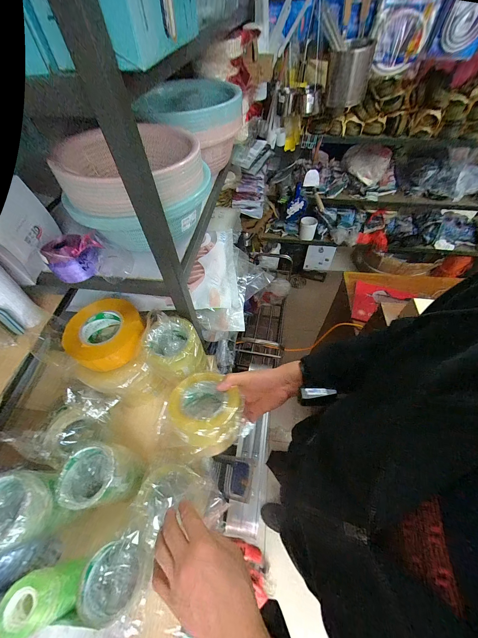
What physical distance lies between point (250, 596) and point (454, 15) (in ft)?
5.391

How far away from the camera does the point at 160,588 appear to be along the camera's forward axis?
1.011ft

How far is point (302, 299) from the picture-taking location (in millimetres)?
2126

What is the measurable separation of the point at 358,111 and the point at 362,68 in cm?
31.2

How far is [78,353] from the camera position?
45.9 centimetres

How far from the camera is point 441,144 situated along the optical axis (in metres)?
1.249

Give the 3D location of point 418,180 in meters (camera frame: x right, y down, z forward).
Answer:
(1.038, -0.803, 1.395)

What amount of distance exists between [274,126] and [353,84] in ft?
1.167

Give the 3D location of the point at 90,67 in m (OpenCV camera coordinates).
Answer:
(-0.138, -0.232, 0.223)

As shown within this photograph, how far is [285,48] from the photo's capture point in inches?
44.78

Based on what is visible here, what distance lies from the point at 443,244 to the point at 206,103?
1.763 metres

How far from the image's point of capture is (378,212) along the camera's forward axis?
1.567 meters

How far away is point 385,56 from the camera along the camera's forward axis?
2.796ft

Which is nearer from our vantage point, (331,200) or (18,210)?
(18,210)

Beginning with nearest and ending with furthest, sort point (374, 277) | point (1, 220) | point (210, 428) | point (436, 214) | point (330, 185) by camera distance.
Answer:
point (210, 428) < point (1, 220) < point (374, 277) < point (330, 185) < point (436, 214)

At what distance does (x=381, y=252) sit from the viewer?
5.876 feet

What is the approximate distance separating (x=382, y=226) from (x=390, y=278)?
81.6 centimetres

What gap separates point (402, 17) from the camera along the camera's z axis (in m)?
0.723

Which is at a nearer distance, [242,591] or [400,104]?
[242,591]

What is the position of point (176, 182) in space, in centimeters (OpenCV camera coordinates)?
(-11.0, -23.8, 42.1)

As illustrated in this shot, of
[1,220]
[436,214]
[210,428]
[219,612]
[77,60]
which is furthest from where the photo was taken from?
[436,214]

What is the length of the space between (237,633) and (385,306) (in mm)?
718

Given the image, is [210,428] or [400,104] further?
[400,104]
